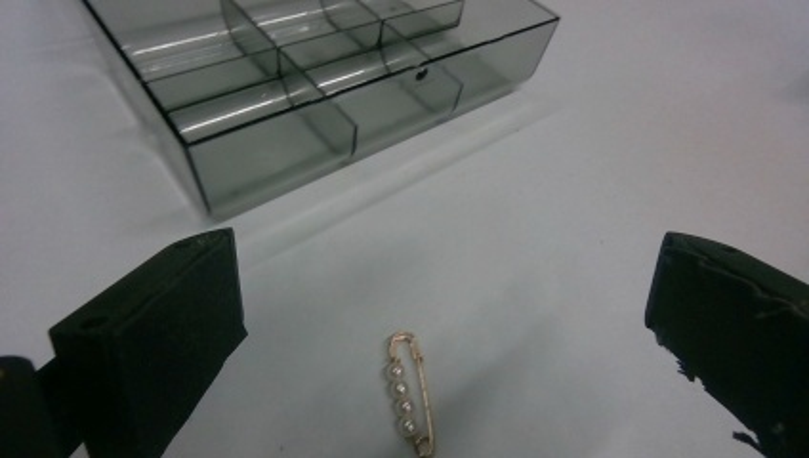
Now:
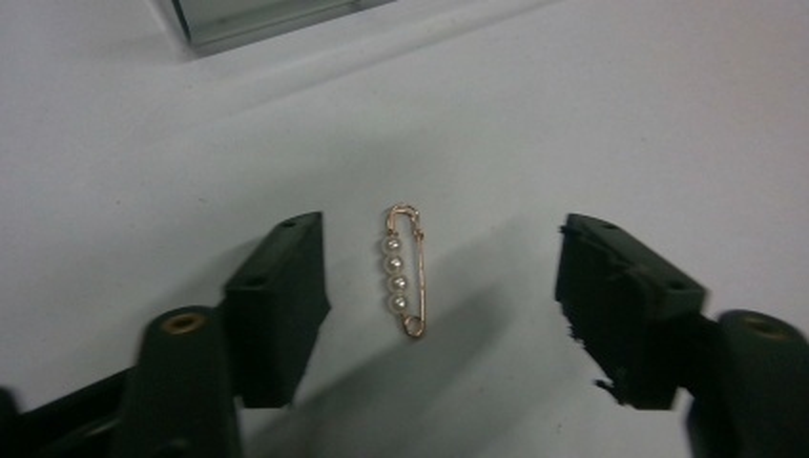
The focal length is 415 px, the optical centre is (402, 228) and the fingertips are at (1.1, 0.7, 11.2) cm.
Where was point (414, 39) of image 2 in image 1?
[395, 183]
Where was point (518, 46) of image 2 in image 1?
[483, 177]
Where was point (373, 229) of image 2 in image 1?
[377, 358]
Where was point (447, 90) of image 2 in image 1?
[428, 223]
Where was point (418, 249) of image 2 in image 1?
[419, 371]
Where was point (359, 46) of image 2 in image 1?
[349, 196]
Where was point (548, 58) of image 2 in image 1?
[510, 183]
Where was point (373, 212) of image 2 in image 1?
[375, 342]
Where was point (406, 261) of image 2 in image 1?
[410, 385]
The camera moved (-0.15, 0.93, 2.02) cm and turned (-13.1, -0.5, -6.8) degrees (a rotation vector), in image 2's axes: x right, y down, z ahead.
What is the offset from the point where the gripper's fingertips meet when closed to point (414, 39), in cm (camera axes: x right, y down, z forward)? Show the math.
Same point in image 1: (395, 183)
Lens distortion: small
With the camera's turn undone = (395, 183) rotated by (13.1, 0.5, 6.8) degrees = (410, 83)
Disparity in y = 83 - 39 = 44 px
Pixels from centre = 83 - 228 = -145 px
Depth = (focal length · move down - pixels from centre · move ahead) / disparity = (415 · 0.93 - (-145) · 2.02) / 44 = (385.95 - (-292.9)) / 44 = 678.85 / 44 = 15.4 cm
Right of the camera = (x - centre x) · depth / focal length = (414 - 402) · 15.4 / 415 = 0.4 cm
Down from the camera = (y - centre y) · depth / focal length = (39 - 228) · 15.4 / 415 = -7.0 cm
From the fingertips = (right, down, depth) - fingertips = (0.4, -7.0, 15.4) - (1.1, 0.7, 11.2) = (-0.7, -7.7, 4.2) cm
If I closed now, would that point be between the fingertips? no
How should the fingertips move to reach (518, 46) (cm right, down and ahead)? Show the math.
Same point in image 1: (483, 177)
Lens distortion: small
With the camera's turn undone = (483, 177) rotated by (13.1, 0.5, 6.8) degrees = (503, 87)
Disparity in y = 87 - 46 = 41 px
Pixels from centre = 87 - 228 = -141 px
Depth = (focal length · move down - pixels from centre · move ahead) / disparity = (415 · 0.93 - (-141) · 2.02) / 41 = (385.95 - (-284.82)) / 41 = 670.77 / 41 = 16.4 cm
Right of the camera = (x - centre x) · depth / focal length = (518 - 402) · 16.4 / 415 = 4.6 cm
Down from the camera = (y - centre y) · depth / focal length = (46 - 228) · 16.4 / 415 = -7.2 cm
From the fingertips = (right, down, depth) - fingertips = (4.6, -7.2, 16.4) - (1.1, 0.7, 11.2) = (3.5, -7.9, 5.2) cm
If I closed now, would that point be between the fingertips? no
